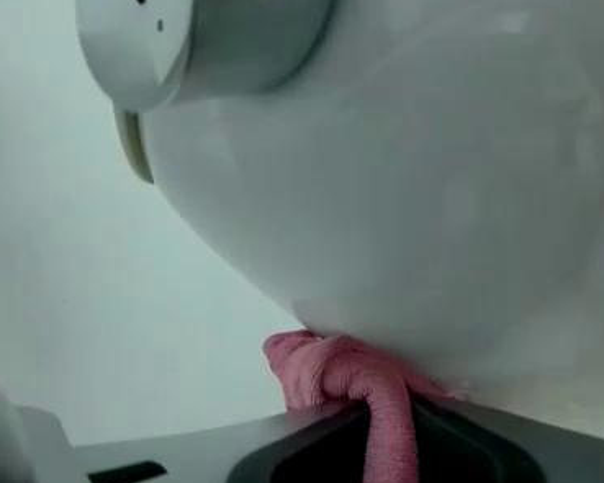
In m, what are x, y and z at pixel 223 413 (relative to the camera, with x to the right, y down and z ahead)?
(-0.091, 0.167, 0.226)

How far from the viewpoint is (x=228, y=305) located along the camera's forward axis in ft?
0.877

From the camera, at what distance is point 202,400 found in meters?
0.224

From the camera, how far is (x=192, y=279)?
26.1cm

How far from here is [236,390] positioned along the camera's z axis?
24.0 cm

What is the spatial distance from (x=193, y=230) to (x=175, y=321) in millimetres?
95

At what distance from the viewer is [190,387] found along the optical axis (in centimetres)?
22.5

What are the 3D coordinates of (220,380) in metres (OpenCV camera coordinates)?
(-0.090, 0.136, 0.238)

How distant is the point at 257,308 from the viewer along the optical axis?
278 millimetres

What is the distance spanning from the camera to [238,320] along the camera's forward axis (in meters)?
0.266

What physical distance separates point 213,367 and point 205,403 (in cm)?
3.7

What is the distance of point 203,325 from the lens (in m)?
0.251

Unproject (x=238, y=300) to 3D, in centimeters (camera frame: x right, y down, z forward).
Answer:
(-7.0, 6.2, 27.3)

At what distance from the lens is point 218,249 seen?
0.282m
